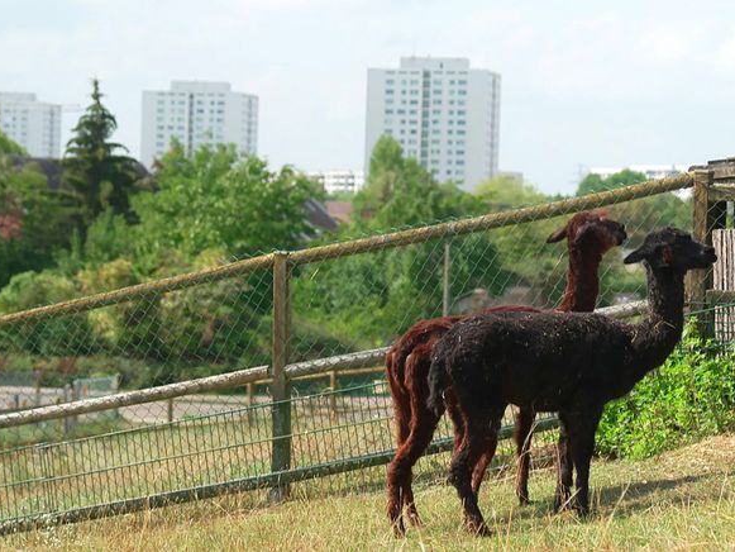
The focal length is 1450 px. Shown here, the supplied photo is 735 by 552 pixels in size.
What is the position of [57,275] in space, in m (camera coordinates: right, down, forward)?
(-12.49, -0.03, 58.71)

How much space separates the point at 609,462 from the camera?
10965 millimetres

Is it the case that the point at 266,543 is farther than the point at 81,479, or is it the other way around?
the point at 81,479

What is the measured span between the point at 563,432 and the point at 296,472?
9.08ft

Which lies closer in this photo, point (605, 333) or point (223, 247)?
point (605, 333)

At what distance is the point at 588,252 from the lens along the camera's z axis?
9480 mm

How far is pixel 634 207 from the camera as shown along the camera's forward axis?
101 feet

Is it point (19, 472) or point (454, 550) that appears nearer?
point (454, 550)

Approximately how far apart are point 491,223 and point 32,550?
13.3 feet

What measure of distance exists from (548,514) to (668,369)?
9.69 feet

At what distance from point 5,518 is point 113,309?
18.4 meters

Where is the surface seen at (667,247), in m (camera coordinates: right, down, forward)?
(1.80, -0.17, 8.66)

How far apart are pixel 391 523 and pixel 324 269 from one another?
27808 mm

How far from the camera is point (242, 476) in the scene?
1102cm

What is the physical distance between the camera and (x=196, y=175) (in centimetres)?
6862

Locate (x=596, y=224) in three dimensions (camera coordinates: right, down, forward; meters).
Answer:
(1.50, -0.34, 9.48)

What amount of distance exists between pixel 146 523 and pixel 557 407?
281 cm

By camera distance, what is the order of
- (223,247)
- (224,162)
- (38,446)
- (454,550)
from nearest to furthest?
(454,550), (38,446), (223,247), (224,162)

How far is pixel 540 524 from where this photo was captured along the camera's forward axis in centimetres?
835

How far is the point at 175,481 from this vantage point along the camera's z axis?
1131 cm

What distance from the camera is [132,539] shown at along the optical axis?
920 centimetres

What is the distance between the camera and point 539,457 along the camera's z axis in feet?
36.3

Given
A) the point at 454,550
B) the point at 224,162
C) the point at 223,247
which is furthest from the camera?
the point at 224,162
